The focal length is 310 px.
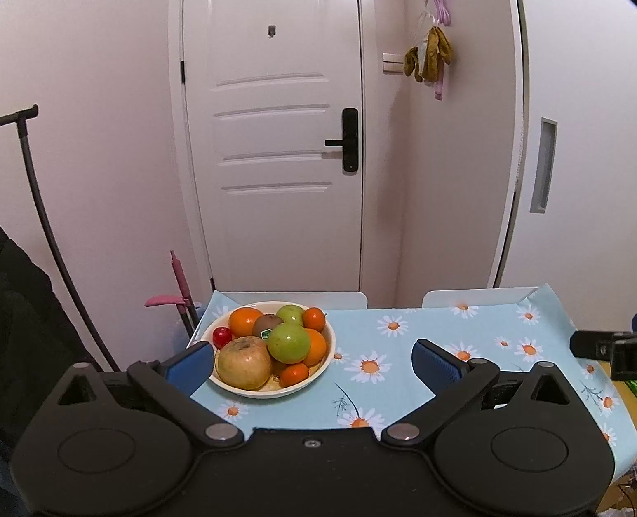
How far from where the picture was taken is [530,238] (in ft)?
1.796

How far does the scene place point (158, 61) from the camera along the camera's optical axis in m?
0.948

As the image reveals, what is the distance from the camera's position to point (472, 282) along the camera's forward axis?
685 millimetres

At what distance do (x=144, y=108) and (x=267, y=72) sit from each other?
0.516 m

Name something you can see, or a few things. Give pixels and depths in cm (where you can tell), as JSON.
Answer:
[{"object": "black handle", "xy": [346, 141], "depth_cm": 120.9}, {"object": "big orange", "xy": [245, 321], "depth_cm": 44.6}, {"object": "bowl", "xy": [331, 351], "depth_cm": 40.6}, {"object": "kiwi", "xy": [267, 325]}, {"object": "pale blue tablecloth", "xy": [399, 384], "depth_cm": 39.0}, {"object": "green apple", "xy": [289, 342], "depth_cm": 36.0}]

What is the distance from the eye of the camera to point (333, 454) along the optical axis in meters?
0.053

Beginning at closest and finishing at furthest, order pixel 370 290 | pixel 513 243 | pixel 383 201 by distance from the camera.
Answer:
pixel 513 243 < pixel 383 201 < pixel 370 290

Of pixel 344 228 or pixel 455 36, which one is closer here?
pixel 455 36

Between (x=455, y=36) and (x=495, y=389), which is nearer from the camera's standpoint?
(x=495, y=389)

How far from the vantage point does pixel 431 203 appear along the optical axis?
0.977 m

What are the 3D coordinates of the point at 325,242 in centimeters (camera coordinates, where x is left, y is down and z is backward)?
(-3.4, -7.7, -143.4)

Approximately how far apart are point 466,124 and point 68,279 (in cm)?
92.4

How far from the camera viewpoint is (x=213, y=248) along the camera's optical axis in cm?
146.0

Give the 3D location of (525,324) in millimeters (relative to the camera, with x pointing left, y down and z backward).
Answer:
(-392, 120, -475)

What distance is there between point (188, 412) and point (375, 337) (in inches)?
17.37

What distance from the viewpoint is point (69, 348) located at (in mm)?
447

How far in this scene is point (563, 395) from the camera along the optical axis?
0.213ft

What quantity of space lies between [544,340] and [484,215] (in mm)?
305
